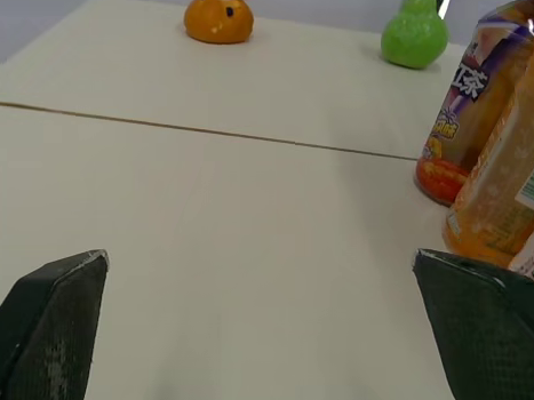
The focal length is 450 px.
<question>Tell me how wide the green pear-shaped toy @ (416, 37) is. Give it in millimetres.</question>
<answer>69 millimeters</answer>
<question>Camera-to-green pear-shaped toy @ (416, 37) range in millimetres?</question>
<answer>520 millimeters</answer>
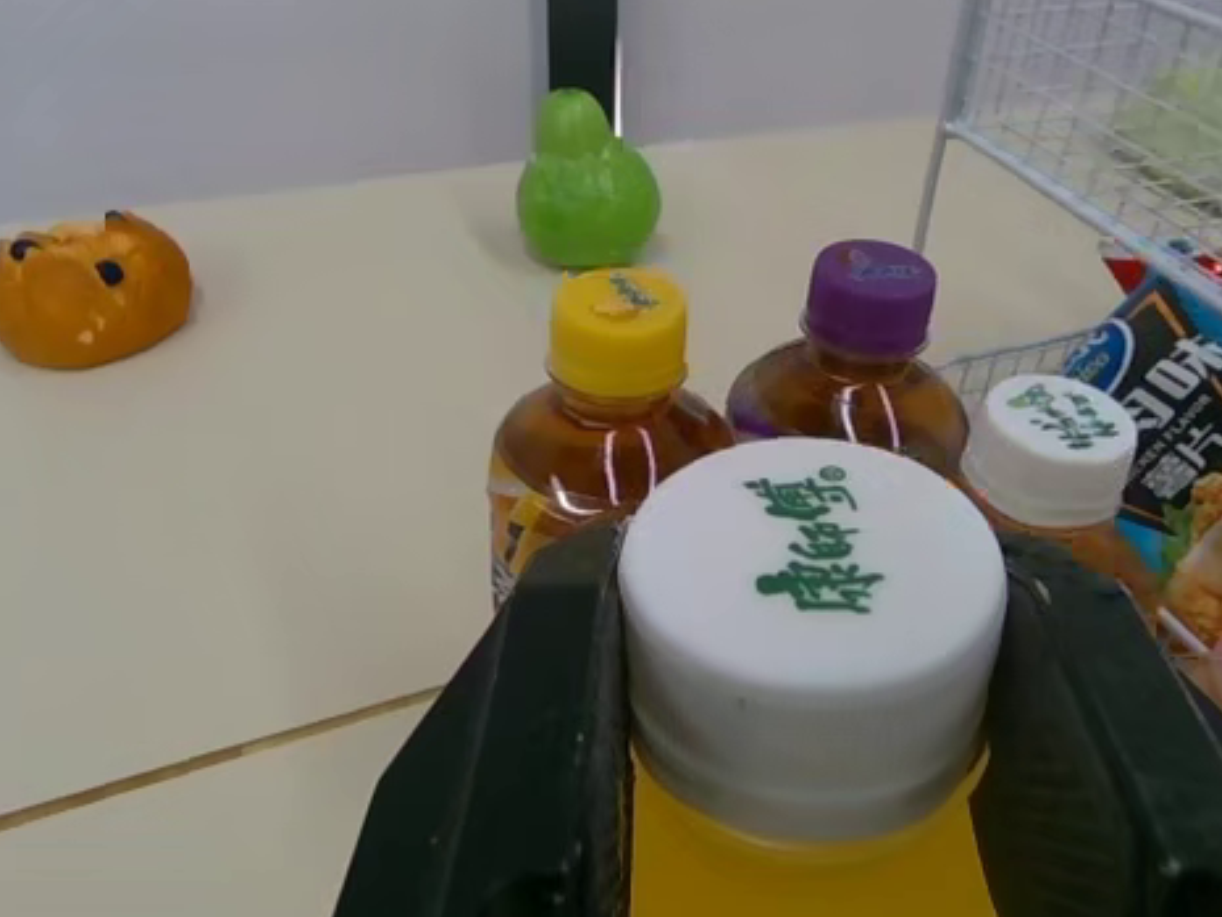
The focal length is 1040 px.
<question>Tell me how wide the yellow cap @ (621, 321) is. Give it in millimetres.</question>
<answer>28 millimeters</answer>
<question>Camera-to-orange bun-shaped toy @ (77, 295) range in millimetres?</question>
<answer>431 millimeters</answer>
